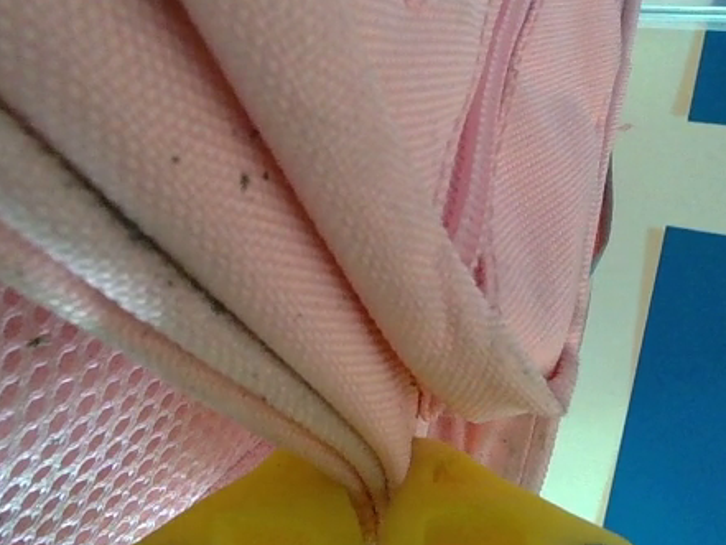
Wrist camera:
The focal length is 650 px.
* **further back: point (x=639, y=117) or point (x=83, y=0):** Point (x=639, y=117)
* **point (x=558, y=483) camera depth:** 682 millimetres
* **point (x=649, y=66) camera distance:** 676 millimetres
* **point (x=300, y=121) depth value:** 61 millimetres
